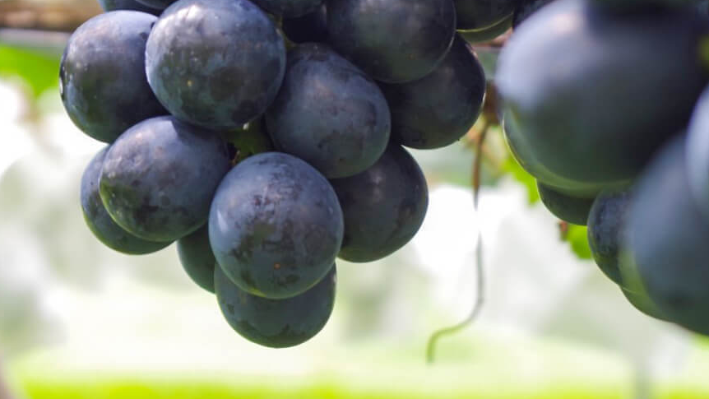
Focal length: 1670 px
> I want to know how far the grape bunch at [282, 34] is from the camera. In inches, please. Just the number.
14.3
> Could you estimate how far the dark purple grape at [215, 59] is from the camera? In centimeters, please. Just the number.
33.5
